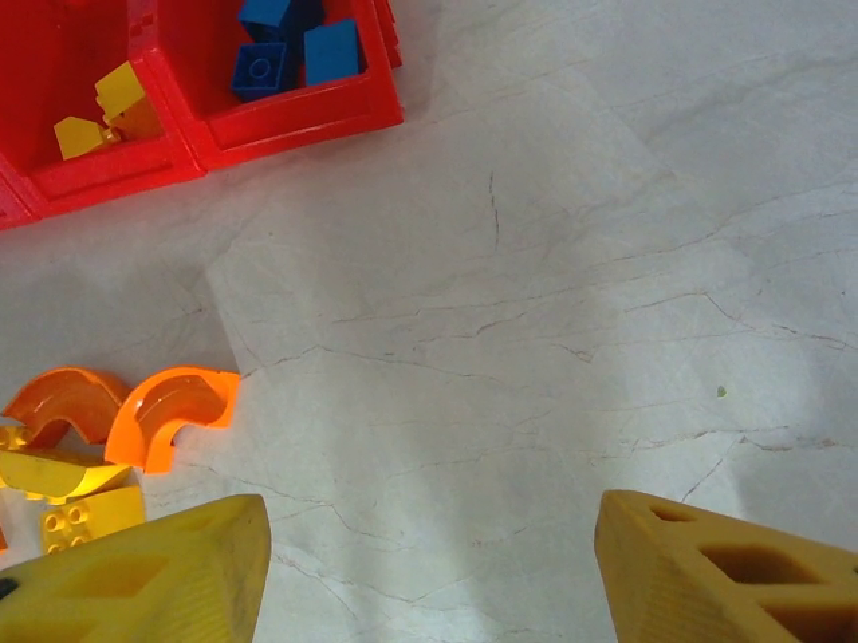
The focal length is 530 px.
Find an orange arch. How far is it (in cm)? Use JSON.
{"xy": [180, 395], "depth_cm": 30.0}
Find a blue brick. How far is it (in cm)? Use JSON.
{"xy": [266, 67], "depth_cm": 31.2}
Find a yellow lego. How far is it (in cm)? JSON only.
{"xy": [75, 523], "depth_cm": 28.8}
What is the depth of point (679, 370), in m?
0.250
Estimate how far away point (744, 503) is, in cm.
23.3
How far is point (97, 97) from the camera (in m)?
0.330
